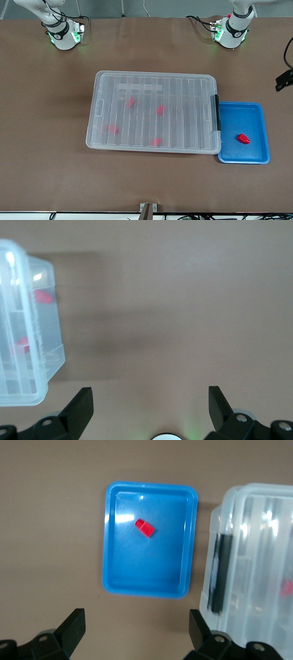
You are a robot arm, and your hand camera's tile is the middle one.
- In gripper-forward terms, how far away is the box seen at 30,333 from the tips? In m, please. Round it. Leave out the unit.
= 0.29
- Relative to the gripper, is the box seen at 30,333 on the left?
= Yes.
